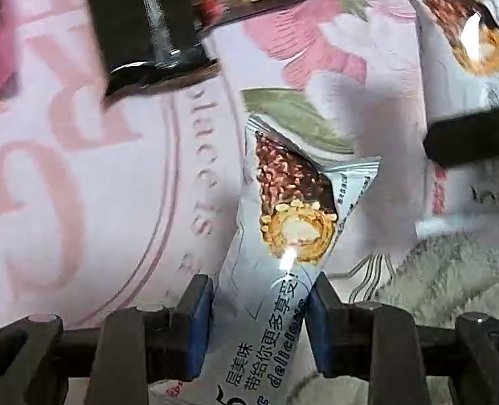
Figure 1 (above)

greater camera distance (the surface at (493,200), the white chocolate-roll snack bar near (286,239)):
surface at (493,200)
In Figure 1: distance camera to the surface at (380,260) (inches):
10.4
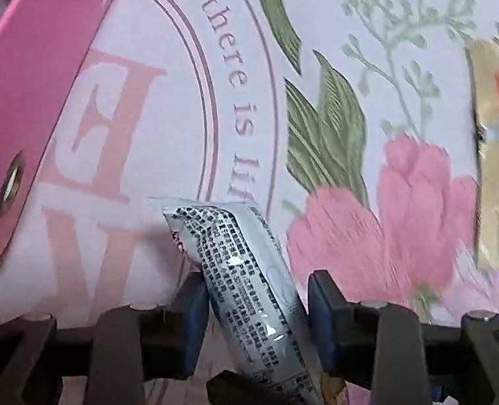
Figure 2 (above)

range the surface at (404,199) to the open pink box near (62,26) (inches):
7.6
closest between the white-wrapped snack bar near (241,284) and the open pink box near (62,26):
white-wrapped snack bar
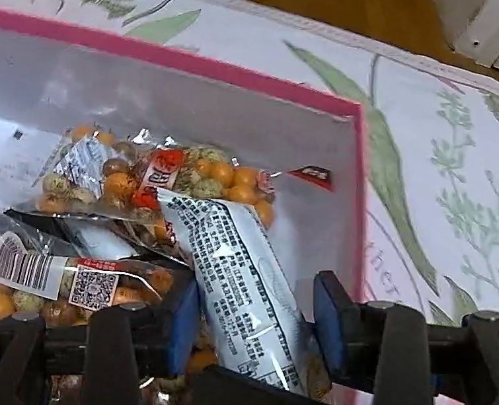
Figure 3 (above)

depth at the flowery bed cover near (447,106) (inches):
19.0
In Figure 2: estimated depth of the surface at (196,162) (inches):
9.2
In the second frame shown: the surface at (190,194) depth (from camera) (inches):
9.0
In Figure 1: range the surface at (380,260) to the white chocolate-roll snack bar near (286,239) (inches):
5.3
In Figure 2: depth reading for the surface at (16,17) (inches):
4.5
